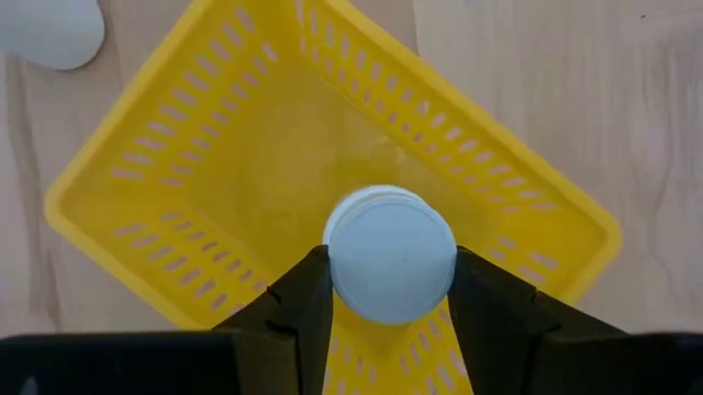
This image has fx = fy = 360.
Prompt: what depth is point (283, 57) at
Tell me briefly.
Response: Approximately 14.6cm.

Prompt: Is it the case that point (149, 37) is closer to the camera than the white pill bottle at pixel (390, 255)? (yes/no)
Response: No.

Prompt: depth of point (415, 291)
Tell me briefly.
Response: Around 9.0cm.

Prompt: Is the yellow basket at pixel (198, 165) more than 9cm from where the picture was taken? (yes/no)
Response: Yes.

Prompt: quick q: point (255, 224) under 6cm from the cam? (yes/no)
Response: No.

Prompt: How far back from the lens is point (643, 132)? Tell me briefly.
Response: Looks like 15.4cm.

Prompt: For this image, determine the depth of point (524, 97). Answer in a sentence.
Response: The camera is 15.3cm from point (524, 97).

